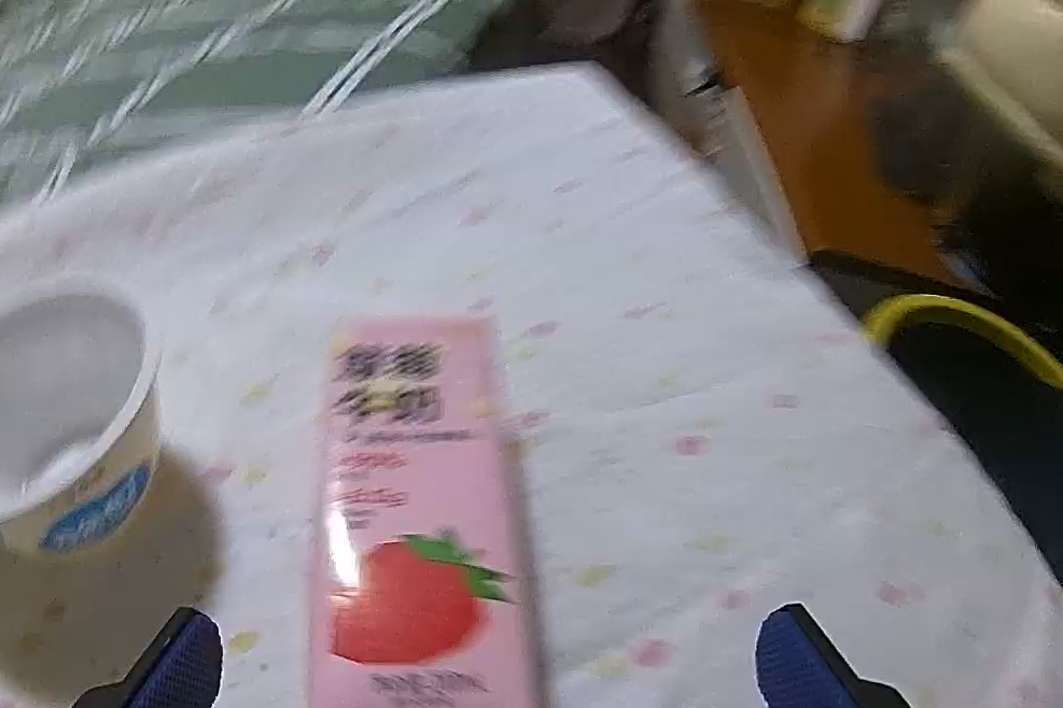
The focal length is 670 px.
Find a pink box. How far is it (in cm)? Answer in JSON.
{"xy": [423, 661], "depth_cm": 13.7}
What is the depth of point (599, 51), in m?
2.411
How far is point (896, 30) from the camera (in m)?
1.191
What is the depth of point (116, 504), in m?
0.169
